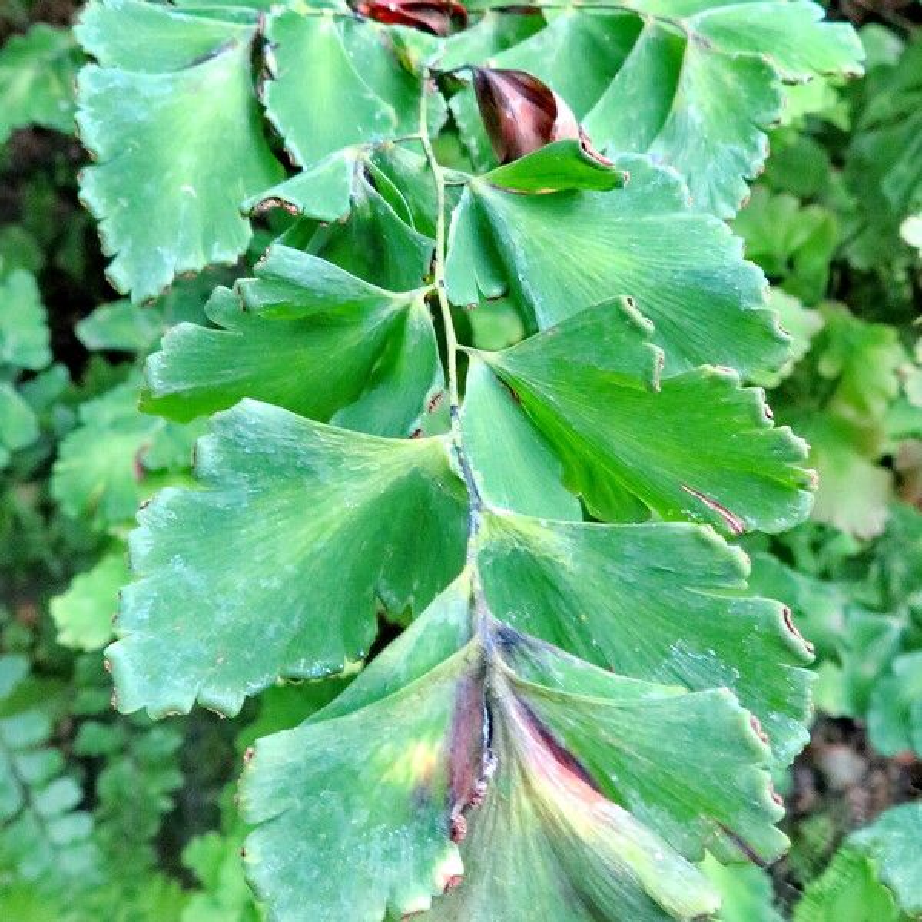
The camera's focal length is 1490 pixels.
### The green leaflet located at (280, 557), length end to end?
It's 25 millimetres long.

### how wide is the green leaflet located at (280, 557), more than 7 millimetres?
Yes

